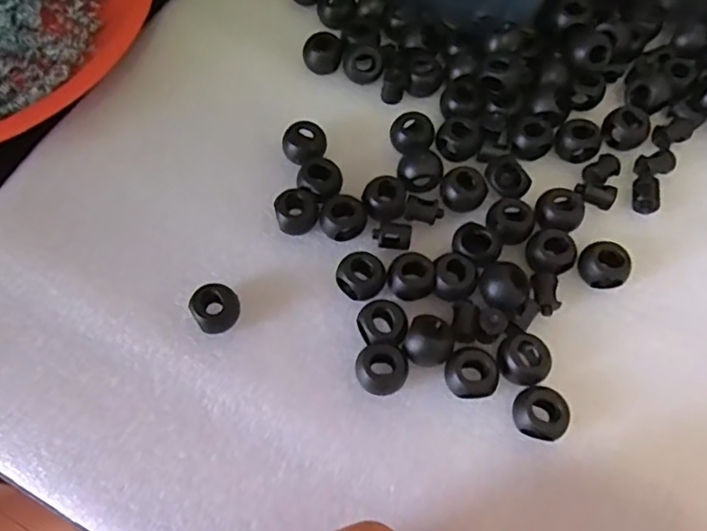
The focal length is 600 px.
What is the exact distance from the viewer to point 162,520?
0.188 meters

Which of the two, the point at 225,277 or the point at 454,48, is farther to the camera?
the point at 454,48

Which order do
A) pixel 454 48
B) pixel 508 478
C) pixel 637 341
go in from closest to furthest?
pixel 508 478
pixel 637 341
pixel 454 48

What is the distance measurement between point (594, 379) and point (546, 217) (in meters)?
0.062

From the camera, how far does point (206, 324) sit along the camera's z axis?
20.7 cm

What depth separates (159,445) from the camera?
198 mm

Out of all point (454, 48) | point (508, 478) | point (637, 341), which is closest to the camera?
point (508, 478)

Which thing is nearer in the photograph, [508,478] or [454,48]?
[508,478]

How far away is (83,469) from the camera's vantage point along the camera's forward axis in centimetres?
19.3

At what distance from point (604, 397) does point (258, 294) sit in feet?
0.421

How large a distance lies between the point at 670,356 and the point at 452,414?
83mm

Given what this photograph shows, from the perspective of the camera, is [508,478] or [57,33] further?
[57,33]

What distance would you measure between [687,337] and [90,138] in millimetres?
244

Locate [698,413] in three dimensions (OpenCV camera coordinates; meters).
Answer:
(0.119, 0.051, 0.213)

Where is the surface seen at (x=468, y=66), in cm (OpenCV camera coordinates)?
(4.9, -8.5, 25.7)

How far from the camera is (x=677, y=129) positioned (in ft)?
0.829

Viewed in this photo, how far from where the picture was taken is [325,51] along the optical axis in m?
0.257

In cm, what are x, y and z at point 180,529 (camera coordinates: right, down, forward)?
(-5.5, 8.4, 18.7)

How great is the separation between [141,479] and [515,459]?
12.4 cm

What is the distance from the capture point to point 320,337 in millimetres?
217

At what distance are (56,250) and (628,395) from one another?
21.8 centimetres

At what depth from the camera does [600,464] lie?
203 mm

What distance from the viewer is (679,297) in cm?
23.0
